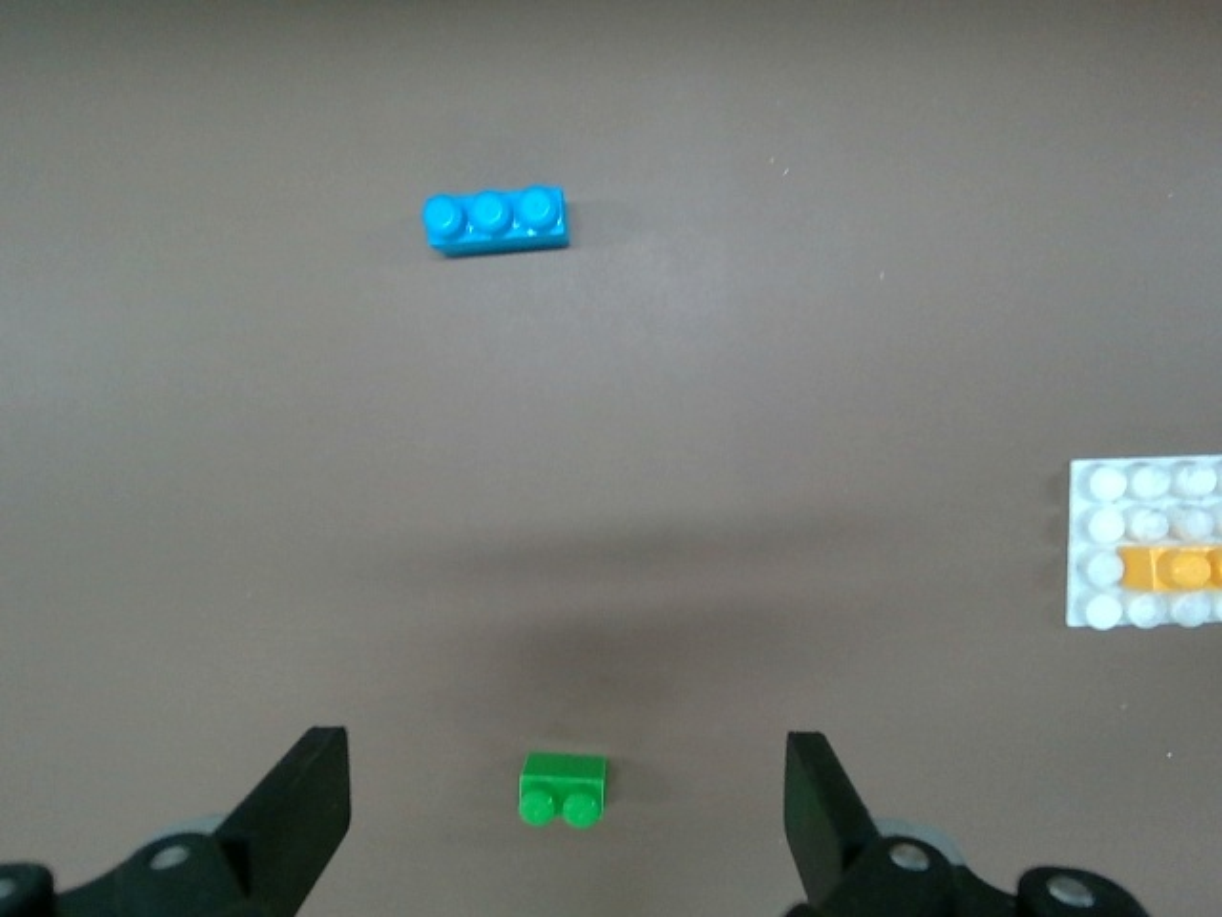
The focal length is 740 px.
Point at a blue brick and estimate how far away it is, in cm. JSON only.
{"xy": [497, 218], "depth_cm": 49.0}
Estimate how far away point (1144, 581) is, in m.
0.524
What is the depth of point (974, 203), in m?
0.530
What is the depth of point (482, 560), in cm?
56.7
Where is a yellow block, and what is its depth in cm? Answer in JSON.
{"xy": [1173, 568], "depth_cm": 51.7}
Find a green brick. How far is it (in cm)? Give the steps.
Pixel: (566, 791)
Opposite edges: (520, 788), (606, 792)
Size in the image = √((606 - 520)² + (792 - 788)²) = 86 px
Real size ≈ 6.3 cm
Distance from the camera = focal length · real size / size in the image = 740 · 6.3 / 86 = 54.2 cm
